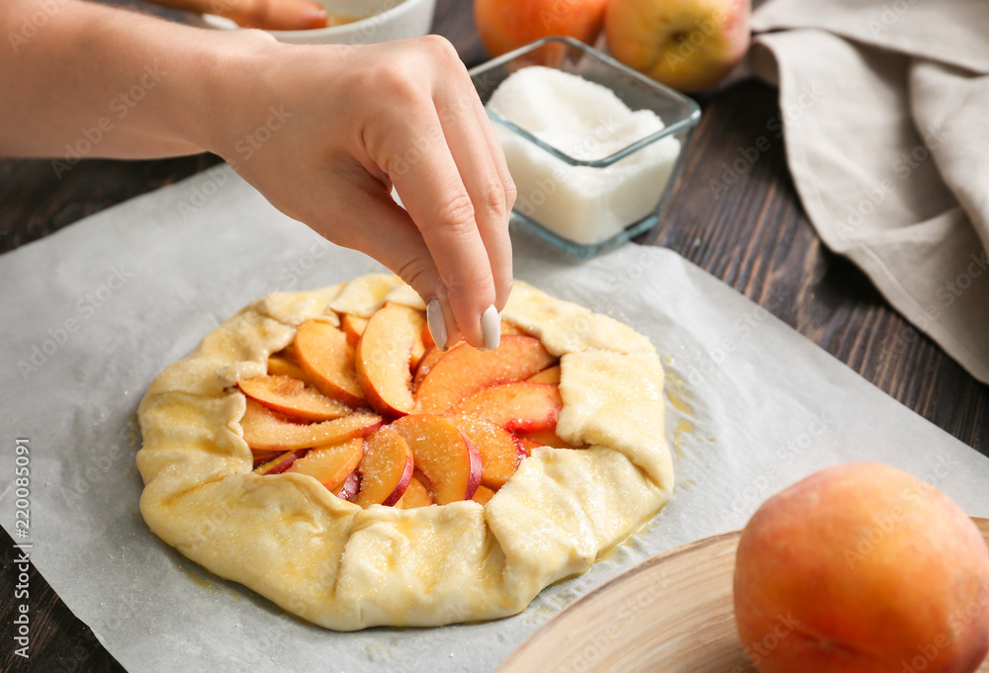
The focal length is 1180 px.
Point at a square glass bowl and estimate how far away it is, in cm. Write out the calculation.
Position in the image: (590, 181)
Endpoints: (539, 41), (630, 238)
Apparent span = sqrt((630 - 539)**2 + (238 - 41)**2) = 217 px
Real span ~ 11.4 cm
Depth = focal length * real span / apparent span = 1180 * 11.4 / 217 = 62.0 cm
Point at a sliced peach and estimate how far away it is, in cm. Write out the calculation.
Position in the image: (480, 371)
Endpoints: (416, 393), (544, 348)
Apparent span = sqrt((544 - 416)**2 + (393 - 348)**2) = 136 px
Real span ~ 6.1 cm
Depth = focal length * real span / apparent span = 1180 * 6.1 / 136 = 52.9 cm
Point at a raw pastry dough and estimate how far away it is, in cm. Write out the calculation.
Position in the image: (387, 540)
Endpoints: (145, 488), (672, 468)
Apparent span = sqrt((672 - 145)**2 + (488 - 468)**2) = 527 px
Real span ~ 21.4 cm
Depth = focal length * real span / apparent span = 1180 * 21.4 / 527 = 47.9 cm
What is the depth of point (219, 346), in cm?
55.0
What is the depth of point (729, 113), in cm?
72.2
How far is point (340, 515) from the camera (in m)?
0.470
